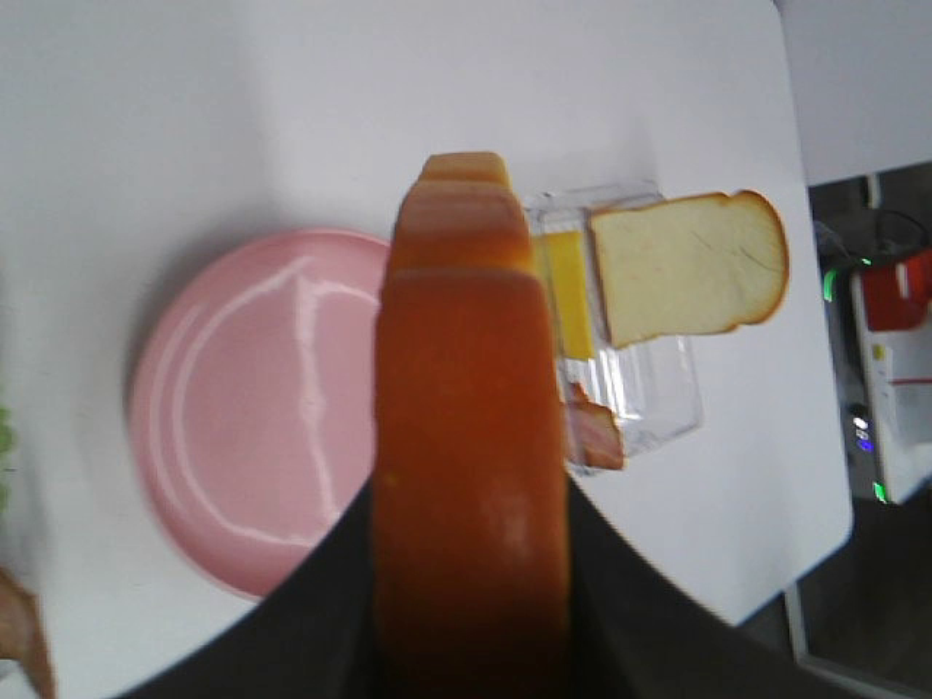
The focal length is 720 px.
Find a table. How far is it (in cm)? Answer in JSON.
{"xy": [219, 115], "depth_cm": 40.4}
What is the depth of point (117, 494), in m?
0.361
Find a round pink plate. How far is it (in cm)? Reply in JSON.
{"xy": [248, 423], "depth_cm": 39.6}
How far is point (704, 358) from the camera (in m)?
0.655
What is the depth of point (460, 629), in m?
0.071
